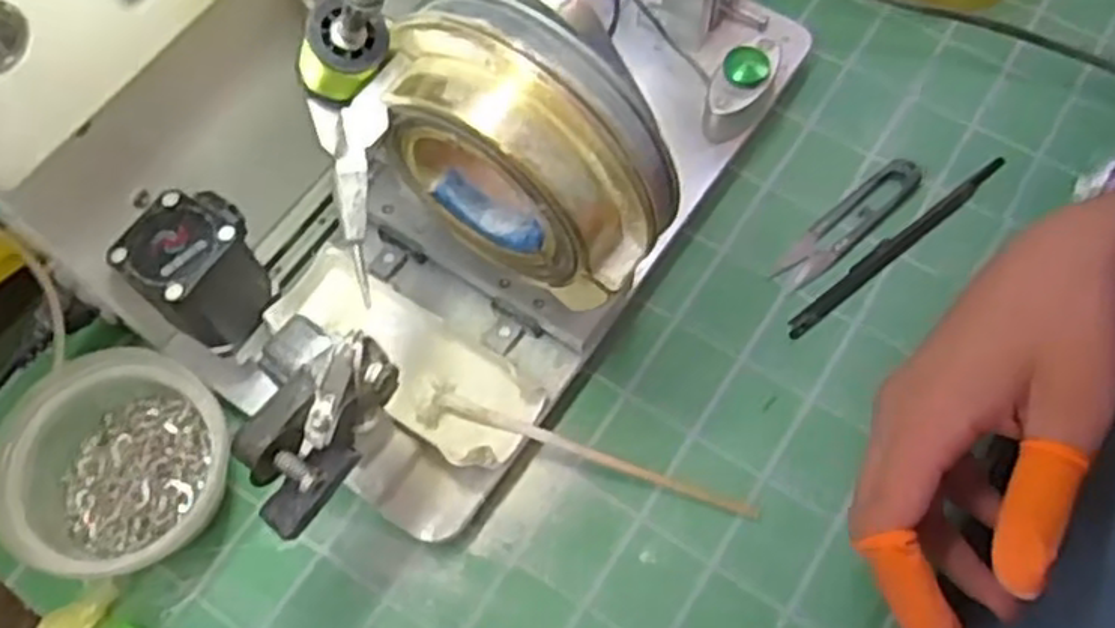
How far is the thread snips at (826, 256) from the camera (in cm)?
48.6
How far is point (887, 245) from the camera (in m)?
0.479
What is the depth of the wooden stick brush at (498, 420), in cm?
42.7
